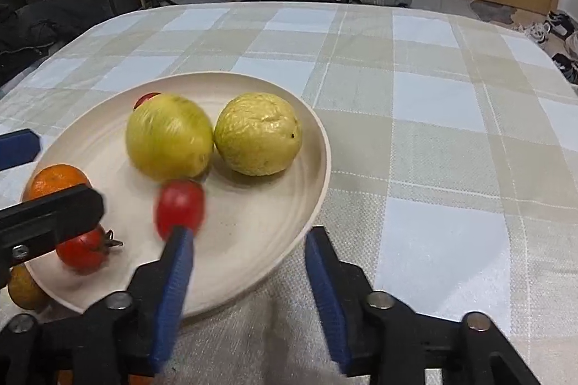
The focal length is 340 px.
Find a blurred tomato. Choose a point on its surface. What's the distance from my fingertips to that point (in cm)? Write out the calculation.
Where the fingertips would meet: pixel (251, 247), depth ≈ 12.9 cm
Blurred tomato: pixel (179, 207), depth ≈ 18.1 cm
Ahead = object depth - fingertip depth = 18.1 - 12.9 = 5.2 cm
Right of the fingertips ≈ -3.9 cm
Down from the fingertips ≈ -0.7 cm
Distance = √(ahead² + right² + down²) = √(5.2² + (-3.9)² + (-0.7)²) = 6.5 cm
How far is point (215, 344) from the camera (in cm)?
15.0
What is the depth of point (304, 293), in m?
0.164
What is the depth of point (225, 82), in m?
0.283
